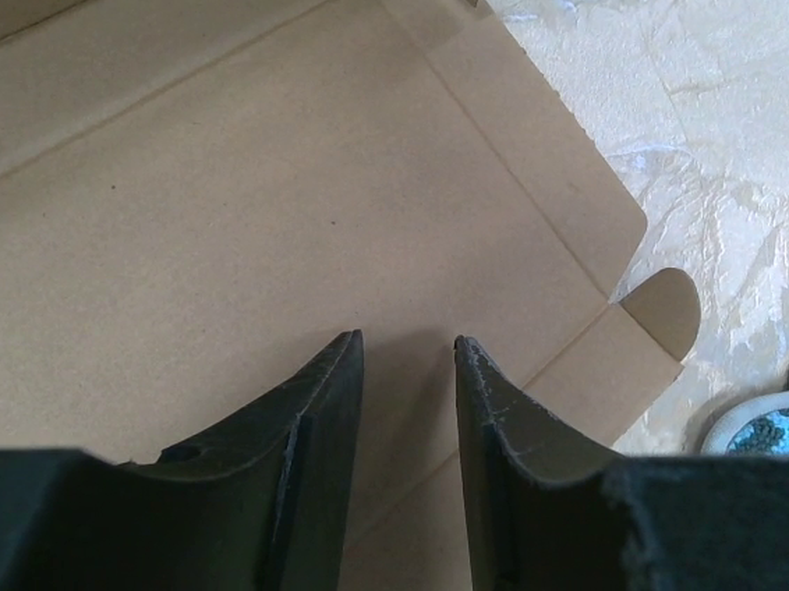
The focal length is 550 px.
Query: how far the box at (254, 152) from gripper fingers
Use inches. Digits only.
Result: 2.8
